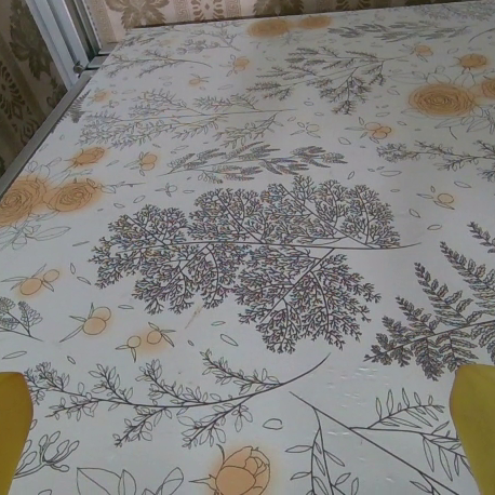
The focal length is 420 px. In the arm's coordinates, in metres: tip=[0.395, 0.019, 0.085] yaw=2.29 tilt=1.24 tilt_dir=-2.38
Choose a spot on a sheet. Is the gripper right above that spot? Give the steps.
Sheet: at (239, 276)
Where the gripper would land: (266, 479)
Offset right in the picture ~ -0.007 m
Offset up in the picture ~ 0.087 m
Picture right, in the arm's axes = (cos(yaw), sin(yaw)) = (cos(2.29), sin(2.29)) = (-0.659, 0.752)
Picture up, in the arm's axes = (-sin(yaw), cos(yaw)) = (-0.752, -0.659)
Move = offset right * picture right + offset up * picture up = -0.007 * (-0.659, 0.752) + 0.087 * (-0.752, -0.659) = (-0.061, -0.063) m
New position = tip + move = (0.395, 0.019) + (-0.061, -0.063) = (0.334, -0.044) m
Length of the move = sqrt((-0.061)**2 + (-0.063)**2) = 0.088 m
Lined up (within 0.02 m)? 0.088 >= 0.02, so no
